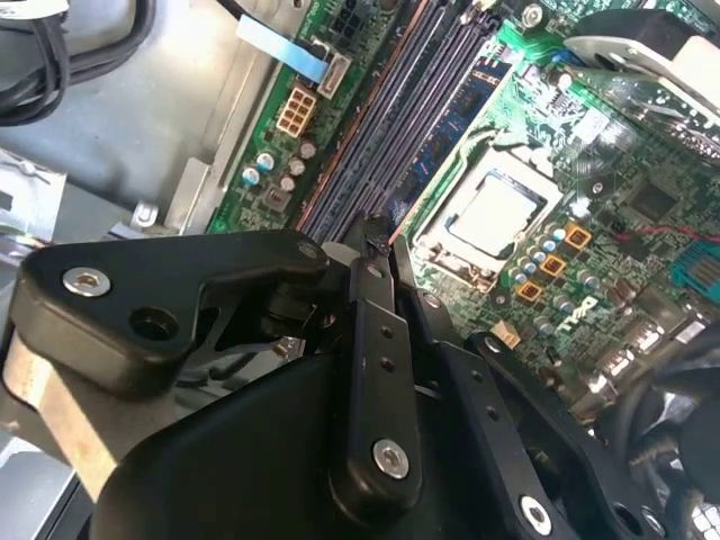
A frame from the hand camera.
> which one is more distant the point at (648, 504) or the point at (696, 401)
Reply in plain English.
Comparing how far the point at (648, 504) and the point at (696, 401) are from the camera, the farther is the point at (696, 401).
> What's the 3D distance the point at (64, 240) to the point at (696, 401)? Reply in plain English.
A straight line from the point at (64, 240) to the point at (696, 401) would be 27.9 cm long.
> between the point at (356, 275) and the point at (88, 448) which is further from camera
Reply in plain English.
Between the point at (356, 275) and the point at (88, 448), the more distant from the lens is the point at (356, 275).
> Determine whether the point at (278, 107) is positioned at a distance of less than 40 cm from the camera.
yes
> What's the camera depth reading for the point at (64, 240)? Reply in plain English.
From the viewpoint of this photo, the point at (64, 240) is 18.7 cm away.
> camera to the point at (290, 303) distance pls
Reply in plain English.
The distance between the camera and the point at (290, 303) comes out to 10.9 cm.
